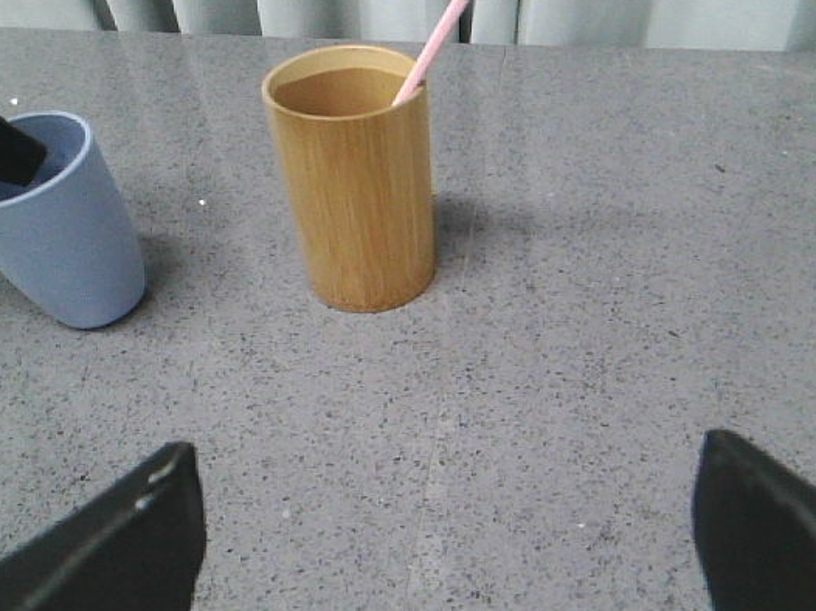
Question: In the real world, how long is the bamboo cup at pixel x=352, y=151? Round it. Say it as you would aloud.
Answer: fourteen centimetres

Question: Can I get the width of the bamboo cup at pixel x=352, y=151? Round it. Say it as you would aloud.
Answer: seven centimetres

